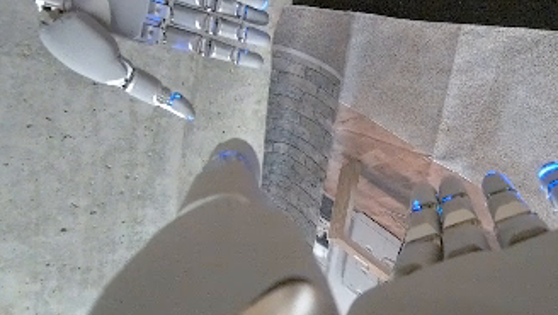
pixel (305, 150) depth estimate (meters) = 0.806
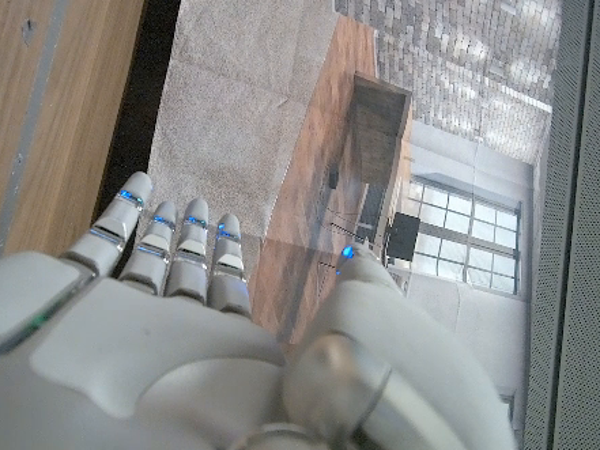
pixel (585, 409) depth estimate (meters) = 1.147
